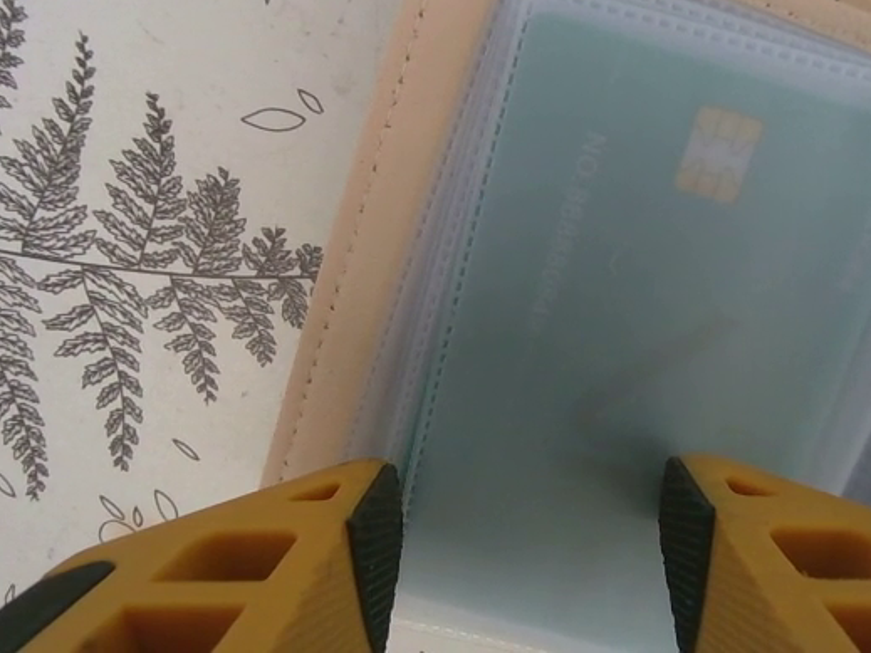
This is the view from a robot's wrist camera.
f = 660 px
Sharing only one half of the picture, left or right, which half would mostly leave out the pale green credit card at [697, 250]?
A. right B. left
B
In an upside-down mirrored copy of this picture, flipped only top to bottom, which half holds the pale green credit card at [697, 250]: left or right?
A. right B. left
A
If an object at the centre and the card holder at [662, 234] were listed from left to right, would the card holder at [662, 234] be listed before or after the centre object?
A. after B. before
A
